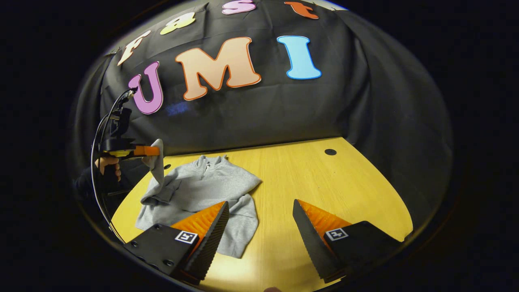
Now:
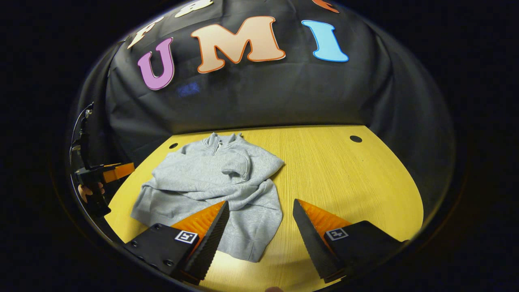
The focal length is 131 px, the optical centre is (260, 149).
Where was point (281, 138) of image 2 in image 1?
[261, 157]
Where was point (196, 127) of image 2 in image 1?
[186, 148]
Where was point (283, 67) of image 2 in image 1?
[259, 91]
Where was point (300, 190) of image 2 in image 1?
[274, 202]
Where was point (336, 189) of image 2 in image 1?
[306, 199]
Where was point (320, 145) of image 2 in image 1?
[295, 161]
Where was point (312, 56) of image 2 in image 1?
[286, 77]
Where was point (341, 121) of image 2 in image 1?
[318, 136]
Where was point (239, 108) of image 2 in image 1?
[223, 131]
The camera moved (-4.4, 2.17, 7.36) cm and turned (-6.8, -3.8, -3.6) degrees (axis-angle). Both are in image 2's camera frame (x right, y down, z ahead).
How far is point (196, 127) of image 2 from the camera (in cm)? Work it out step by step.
Same point in image 1: (186, 148)
Lens distortion: too large to triangulate
Depth by eye ≈ 64.9 cm
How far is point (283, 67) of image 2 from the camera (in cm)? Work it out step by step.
Same point in image 1: (259, 91)
Lens distortion: too large to triangulate
Depth by eye ≈ 43.3 cm
